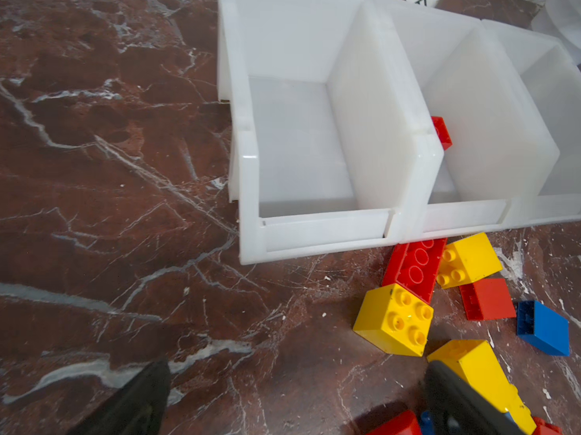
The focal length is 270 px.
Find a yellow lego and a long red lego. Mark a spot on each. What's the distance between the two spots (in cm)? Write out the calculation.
Yellow lego: at (392, 322), depth ≈ 16.4 cm
Long red lego: at (416, 258), depth ≈ 20.9 cm
Difference across the image ≈ 4.7 cm
Depth difference = 20.9 - 16.4 = 4.5 cm
Straight-line distance = √(difference across the image² + depth difference²) = √(4.7² + 4.5²) = 6.5 cm
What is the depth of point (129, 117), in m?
0.204
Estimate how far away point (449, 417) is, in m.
0.081
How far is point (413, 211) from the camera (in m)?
0.187
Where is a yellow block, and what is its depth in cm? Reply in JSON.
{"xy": [468, 356], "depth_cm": 18.2}
